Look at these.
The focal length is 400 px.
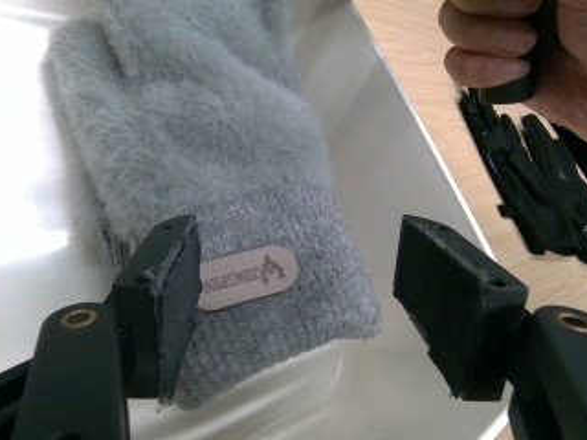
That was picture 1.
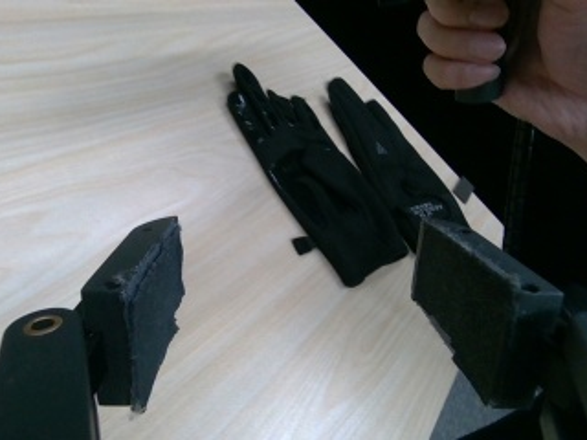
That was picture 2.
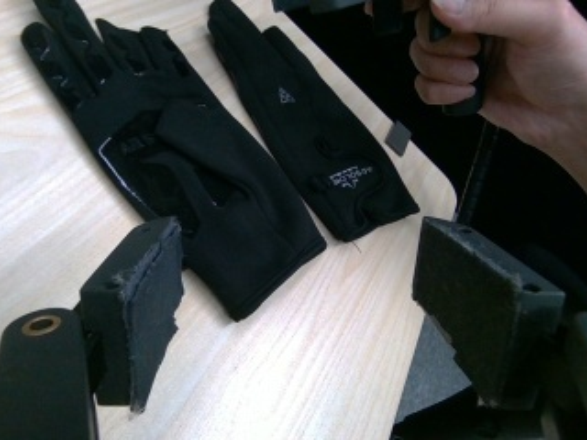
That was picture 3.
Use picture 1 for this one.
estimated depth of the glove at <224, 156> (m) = 0.17
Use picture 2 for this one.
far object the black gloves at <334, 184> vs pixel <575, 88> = black gloves at <334, 184>
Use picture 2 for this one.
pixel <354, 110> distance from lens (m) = 0.42
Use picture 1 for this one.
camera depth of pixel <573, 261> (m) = 0.44
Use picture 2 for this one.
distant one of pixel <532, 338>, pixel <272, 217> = pixel <272, 217>
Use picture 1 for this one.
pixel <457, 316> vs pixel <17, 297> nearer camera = pixel <457, 316>
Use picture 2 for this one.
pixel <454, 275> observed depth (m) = 0.09
